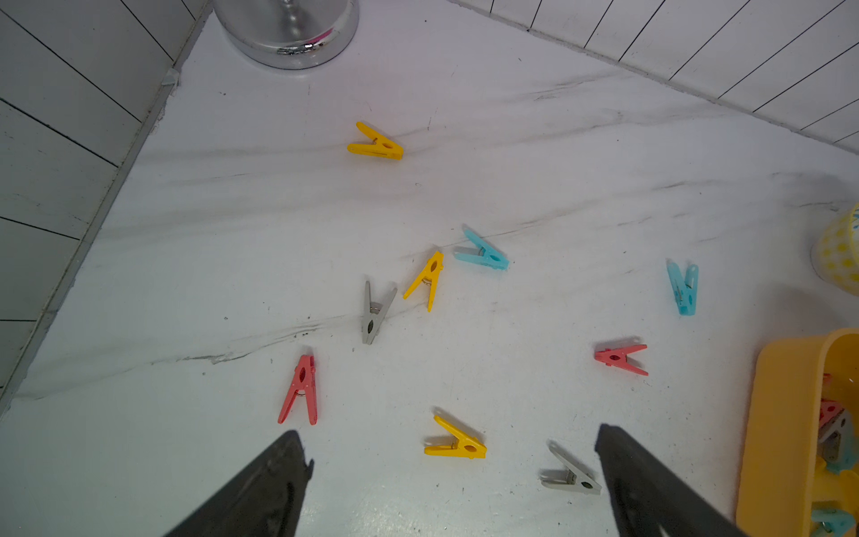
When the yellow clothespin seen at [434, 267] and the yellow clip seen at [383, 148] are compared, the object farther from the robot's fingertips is the yellow clip.
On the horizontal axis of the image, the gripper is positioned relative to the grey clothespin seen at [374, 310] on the right.
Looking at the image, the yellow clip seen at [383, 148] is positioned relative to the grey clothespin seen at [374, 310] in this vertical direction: up.
